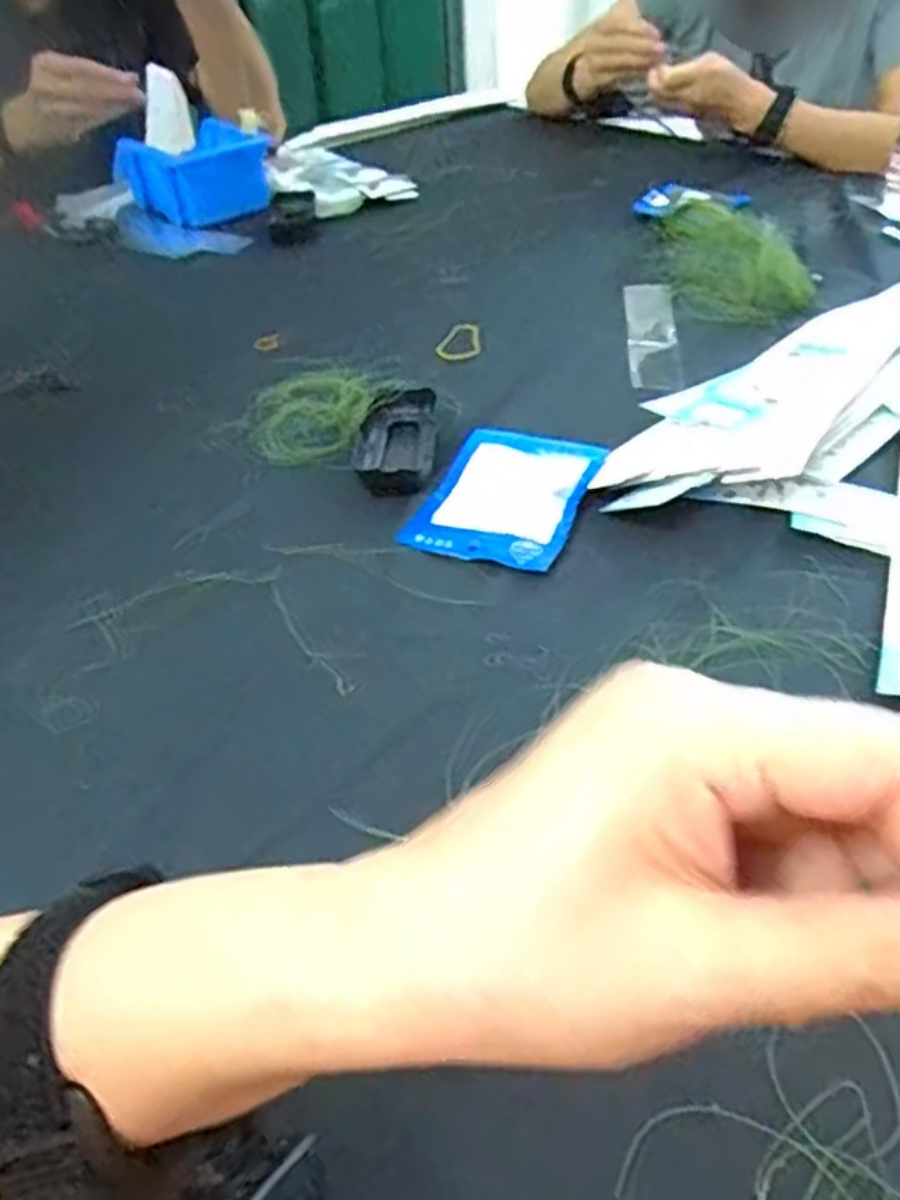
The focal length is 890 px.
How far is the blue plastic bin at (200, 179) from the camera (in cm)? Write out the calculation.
Edge pixels: (112, 173), (267, 173)
True span ≈ 16.2 cm
Apparent span = 267 - 112 = 155 px
Depth = focal length * true span / apparent span = 890 * 16.2 / 155 = 93.0 cm
